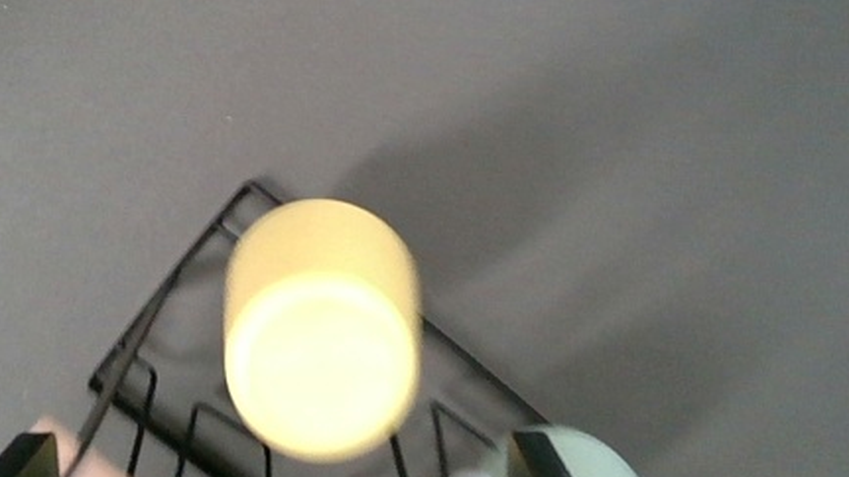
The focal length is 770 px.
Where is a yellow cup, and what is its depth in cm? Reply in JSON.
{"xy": [324, 326], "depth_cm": 21.8}
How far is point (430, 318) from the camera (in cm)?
38.0
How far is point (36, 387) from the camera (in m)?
0.38
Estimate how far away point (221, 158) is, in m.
0.36
